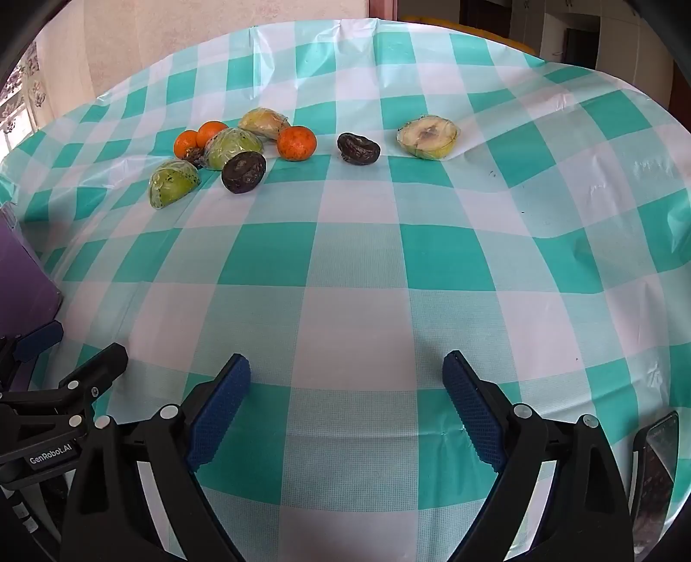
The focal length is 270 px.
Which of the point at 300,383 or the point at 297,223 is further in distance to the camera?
the point at 297,223

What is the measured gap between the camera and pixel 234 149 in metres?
0.227

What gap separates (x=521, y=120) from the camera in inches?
6.90

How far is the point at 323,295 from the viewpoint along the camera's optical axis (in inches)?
5.69

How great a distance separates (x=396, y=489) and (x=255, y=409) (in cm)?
7.2

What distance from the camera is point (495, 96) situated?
0.727ft

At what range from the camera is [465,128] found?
22.8 centimetres

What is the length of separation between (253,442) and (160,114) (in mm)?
479

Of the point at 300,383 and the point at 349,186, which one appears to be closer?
the point at 300,383

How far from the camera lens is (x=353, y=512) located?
0.079m

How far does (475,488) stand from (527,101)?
1.042 ft

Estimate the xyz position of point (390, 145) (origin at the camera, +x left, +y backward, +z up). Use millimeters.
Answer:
(-48, -261, 155)

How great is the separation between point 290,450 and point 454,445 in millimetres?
71

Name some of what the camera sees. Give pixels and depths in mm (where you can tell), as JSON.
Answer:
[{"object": "wrapped pale fruit", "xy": [265, 122], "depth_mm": 236}, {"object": "phone", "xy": [656, 471]}]

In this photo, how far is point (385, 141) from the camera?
26.6 centimetres

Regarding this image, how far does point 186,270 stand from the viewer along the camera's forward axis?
0.158 metres

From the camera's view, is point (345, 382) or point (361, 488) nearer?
point (361, 488)

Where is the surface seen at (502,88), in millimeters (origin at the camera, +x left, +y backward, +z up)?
(-196, -221, 250)
